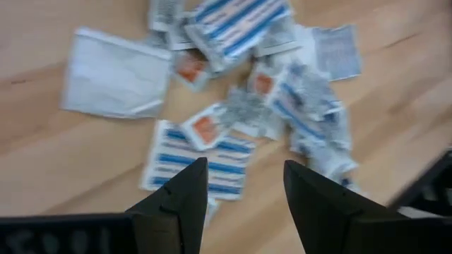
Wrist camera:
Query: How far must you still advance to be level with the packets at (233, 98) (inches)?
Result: 3.9 inches
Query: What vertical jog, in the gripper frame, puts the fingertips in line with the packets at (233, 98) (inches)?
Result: 0.5 inches up
